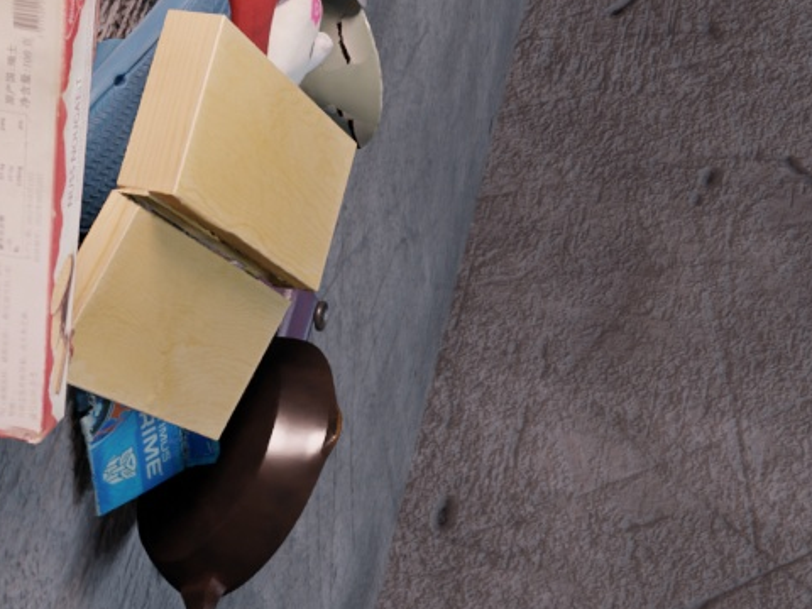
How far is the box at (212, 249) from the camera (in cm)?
107.7
